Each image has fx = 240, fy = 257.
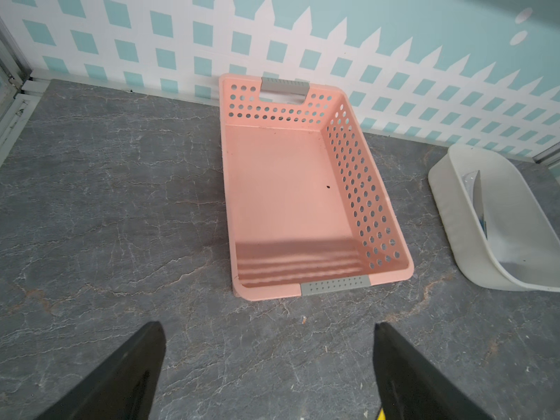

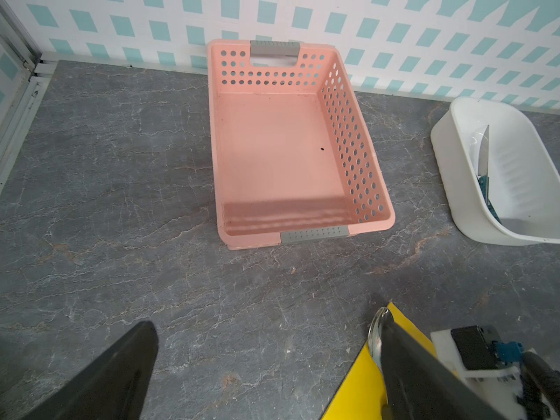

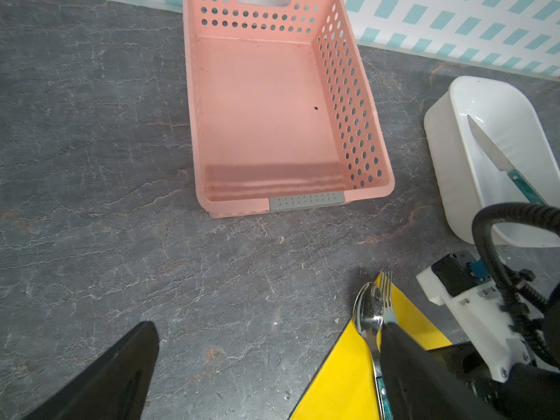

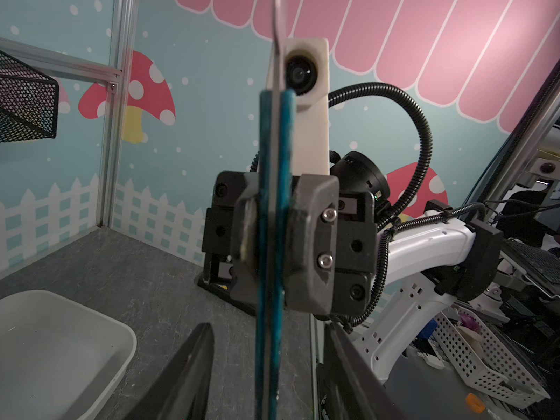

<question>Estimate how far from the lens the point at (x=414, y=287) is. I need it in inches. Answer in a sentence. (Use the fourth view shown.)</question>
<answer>The depth is 15.8 inches.</answer>
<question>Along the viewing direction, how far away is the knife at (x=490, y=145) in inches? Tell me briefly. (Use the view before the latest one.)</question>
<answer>Around 16.4 inches.</answer>
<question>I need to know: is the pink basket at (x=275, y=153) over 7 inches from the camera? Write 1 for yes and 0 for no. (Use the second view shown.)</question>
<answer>1</answer>
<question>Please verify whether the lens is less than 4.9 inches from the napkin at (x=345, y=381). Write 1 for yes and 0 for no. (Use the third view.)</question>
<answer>0</answer>
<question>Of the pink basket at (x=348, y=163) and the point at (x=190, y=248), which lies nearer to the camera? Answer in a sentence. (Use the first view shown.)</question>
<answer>The point at (x=190, y=248) is the nearer one.</answer>
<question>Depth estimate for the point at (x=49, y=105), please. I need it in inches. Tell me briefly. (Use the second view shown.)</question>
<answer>Around 13.4 inches.</answer>
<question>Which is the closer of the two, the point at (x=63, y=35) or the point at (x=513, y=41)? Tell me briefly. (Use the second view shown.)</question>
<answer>Going with the point at (x=63, y=35).</answer>
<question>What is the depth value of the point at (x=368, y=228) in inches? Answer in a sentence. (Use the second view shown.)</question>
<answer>It's 10.9 inches away.</answer>
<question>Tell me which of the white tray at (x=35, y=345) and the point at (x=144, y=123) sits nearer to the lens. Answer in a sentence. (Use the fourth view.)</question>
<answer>The white tray at (x=35, y=345) is closer to the camera.</answer>
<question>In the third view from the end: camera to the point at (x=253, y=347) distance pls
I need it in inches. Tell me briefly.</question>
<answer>Approximately 11.3 inches.</answer>
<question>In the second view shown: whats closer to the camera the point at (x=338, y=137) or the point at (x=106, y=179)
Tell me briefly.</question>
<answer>Going with the point at (x=106, y=179).</answer>
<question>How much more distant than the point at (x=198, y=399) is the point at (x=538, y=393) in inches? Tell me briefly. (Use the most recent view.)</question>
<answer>By about 23.8 inches.</answer>
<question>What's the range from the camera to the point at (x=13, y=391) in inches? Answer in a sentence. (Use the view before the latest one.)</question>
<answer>The depth is 8.0 inches.</answer>
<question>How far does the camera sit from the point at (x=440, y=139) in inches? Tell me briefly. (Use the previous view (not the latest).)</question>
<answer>Roughly 14.9 inches.</answer>
